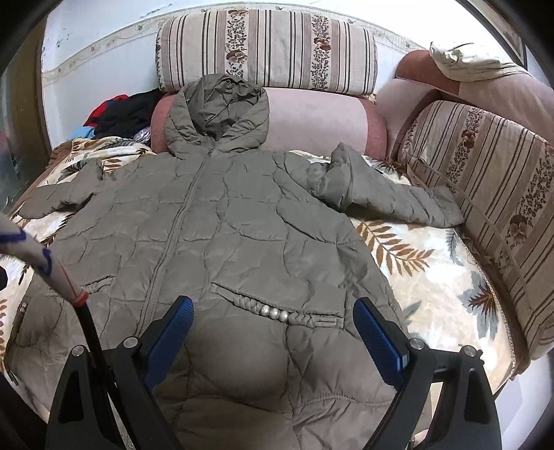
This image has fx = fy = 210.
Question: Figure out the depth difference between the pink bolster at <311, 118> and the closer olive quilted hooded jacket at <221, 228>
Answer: 282 millimeters.

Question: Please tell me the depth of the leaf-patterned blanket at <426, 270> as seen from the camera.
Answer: 286 millimeters.

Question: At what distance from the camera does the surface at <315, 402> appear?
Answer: 134 millimeters.

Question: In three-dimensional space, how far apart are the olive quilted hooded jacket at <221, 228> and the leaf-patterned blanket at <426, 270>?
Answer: 331 millimeters.

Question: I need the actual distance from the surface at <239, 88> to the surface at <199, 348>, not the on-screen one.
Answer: 620 millimeters.

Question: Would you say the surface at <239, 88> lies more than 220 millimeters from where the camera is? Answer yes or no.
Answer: Yes.

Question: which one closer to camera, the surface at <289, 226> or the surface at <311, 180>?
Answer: The surface at <289, 226>.

